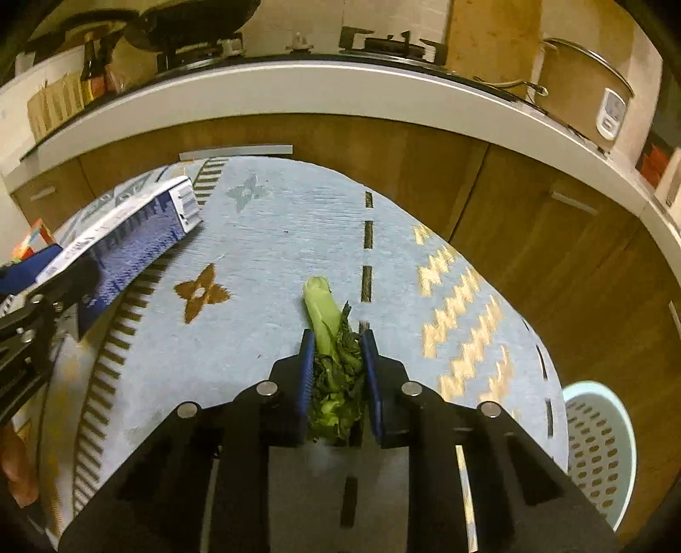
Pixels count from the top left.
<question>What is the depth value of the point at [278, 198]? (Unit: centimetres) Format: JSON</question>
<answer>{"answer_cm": 20.7}</answer>
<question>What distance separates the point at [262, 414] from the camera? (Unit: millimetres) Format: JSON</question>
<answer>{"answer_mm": 65}</answer>
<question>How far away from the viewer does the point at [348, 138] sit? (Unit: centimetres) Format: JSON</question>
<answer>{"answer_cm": 25.6}</answer>
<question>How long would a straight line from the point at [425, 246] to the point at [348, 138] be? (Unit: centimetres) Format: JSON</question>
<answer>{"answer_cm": 15.8}</answer>
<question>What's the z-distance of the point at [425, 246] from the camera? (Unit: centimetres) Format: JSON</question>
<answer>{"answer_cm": 18.0}</answer>
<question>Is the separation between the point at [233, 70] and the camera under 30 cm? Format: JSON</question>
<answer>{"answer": true}</answer>
